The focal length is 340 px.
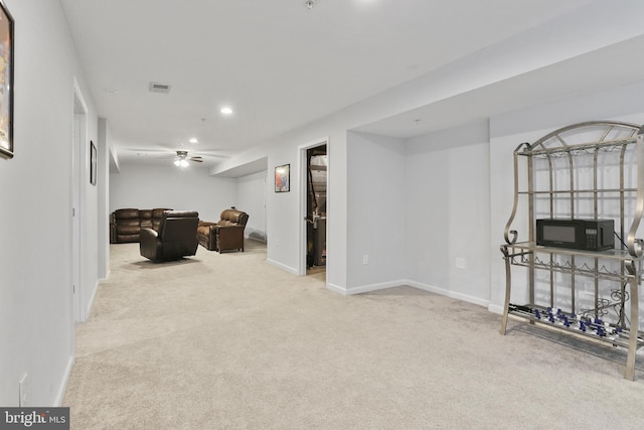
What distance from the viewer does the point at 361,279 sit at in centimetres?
433

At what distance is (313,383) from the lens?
2.12 metres

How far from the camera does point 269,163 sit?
6.35 metres

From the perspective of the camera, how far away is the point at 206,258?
6820 mm

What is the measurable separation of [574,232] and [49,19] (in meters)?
3.56

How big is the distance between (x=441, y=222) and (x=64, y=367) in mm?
3823

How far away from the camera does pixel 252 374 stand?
87.4 inches

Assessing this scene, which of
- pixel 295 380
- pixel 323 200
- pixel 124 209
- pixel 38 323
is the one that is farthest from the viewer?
pixel 124 209

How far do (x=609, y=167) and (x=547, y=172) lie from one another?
0.44 m

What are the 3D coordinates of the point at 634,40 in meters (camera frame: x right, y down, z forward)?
(1.77, -0.99, 1.96)

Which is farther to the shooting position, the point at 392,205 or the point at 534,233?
the point at 392,205

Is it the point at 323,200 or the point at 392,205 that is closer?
the point at 392,205

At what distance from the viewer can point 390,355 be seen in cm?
250

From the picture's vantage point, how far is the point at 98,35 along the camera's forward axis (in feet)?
8.20

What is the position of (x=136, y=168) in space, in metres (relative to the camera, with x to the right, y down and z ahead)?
(-5.65, -1.41, 10.50)

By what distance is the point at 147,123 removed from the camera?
16.9 feet

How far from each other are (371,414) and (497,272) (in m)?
2.29

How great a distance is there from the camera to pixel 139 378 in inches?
85.1

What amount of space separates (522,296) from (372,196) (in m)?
1.98

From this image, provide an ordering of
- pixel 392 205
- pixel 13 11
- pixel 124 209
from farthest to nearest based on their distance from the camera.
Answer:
pixel 124 209
pixel 392 205
pixel 13 11

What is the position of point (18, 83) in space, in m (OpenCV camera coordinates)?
(-1.15, -0.50, 1.30)

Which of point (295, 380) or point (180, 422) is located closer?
point (180, 422)

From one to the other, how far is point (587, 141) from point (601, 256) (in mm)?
1042
